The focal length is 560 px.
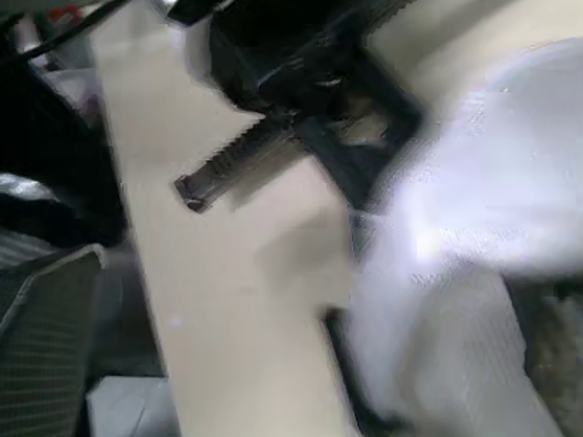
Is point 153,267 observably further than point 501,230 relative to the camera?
Yes

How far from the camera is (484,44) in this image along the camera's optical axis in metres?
0.191

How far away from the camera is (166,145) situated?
0.232 m

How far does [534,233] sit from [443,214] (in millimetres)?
12

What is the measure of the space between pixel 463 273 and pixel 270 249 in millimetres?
126

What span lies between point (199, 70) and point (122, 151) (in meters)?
0.090

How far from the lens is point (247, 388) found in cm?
18.2

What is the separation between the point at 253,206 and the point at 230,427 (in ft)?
0.254

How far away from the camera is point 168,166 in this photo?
8.96 inches

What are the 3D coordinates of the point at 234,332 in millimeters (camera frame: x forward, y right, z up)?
(191, -20, -40)

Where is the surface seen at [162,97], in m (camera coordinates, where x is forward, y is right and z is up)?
(0.242, -0.057, 0.054)

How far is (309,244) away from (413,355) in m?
0.099

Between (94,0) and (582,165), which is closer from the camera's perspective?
(582,165)

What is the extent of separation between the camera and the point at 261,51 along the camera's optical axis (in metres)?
0.143

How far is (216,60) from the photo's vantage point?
15.4 cm

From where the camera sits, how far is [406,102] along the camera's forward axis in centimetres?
15.2

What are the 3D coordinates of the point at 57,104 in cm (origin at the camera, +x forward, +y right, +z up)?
(83.2, -36.3, 17.7)

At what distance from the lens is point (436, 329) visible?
9.1cm

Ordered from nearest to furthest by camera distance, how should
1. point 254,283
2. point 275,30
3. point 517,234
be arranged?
point 517,234
point 275,30
point 254,283

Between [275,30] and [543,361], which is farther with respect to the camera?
[275,30]

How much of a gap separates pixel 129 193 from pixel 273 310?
0.279 feet

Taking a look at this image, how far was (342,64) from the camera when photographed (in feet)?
0.501

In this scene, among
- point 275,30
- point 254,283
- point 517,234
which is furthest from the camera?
point 254,283
